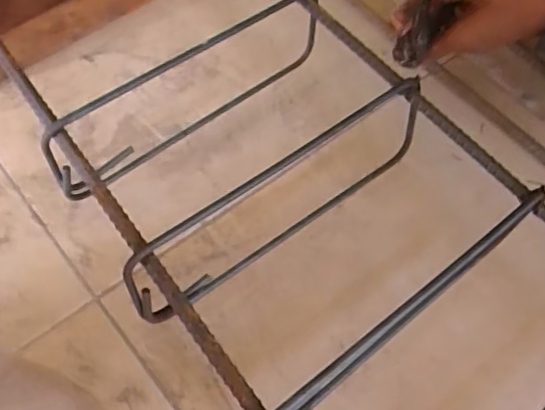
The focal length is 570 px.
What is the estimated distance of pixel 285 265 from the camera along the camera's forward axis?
21.84 inches

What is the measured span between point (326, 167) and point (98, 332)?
28.6cm

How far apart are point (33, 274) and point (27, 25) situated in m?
0.277

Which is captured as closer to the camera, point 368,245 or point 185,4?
point 368,245

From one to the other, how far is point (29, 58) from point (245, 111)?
0.253m

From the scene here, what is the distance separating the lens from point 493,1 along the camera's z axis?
499mm

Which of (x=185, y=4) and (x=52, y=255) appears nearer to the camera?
(x=52, y=255)

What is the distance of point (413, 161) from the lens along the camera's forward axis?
2.044 feet

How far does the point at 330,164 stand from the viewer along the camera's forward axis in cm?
62.5

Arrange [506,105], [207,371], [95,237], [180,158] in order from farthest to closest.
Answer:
[506,105] → [180,158] → [95,237] → [207,371]

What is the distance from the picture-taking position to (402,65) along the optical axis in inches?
22.53

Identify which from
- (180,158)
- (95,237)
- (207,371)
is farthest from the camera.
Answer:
(180,158)

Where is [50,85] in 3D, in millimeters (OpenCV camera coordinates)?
(-256, -137, 661)

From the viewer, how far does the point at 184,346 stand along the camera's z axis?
20.06 inches

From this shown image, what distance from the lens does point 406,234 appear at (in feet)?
1.855

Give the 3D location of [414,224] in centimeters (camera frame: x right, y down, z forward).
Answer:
(14.1, 1.9, 57.1)

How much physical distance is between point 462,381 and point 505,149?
269mm

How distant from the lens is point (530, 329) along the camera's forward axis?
1.775 ft

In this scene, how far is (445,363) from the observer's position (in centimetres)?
51.5

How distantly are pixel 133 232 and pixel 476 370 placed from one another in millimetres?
325

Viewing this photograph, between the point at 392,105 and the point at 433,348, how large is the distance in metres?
0.275

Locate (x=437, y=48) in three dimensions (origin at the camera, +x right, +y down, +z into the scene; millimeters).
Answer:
(159, -151, 555)

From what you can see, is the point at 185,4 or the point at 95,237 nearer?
the point at 95,237
